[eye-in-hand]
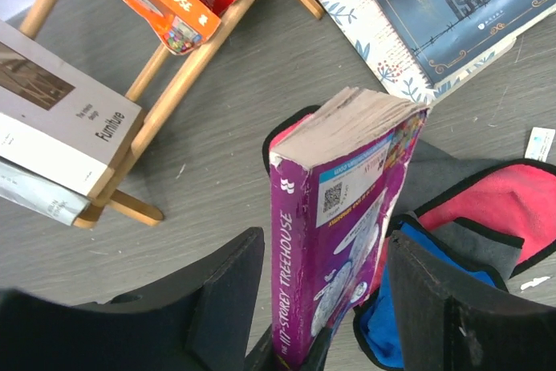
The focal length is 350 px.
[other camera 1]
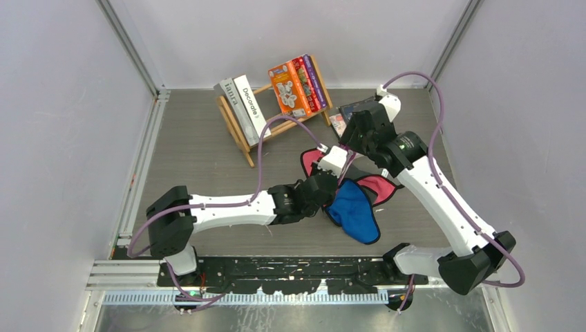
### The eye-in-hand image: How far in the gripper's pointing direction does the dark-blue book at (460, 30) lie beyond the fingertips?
25.1 centimeters

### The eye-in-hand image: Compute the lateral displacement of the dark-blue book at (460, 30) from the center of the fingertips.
right: 12.9 centimeters

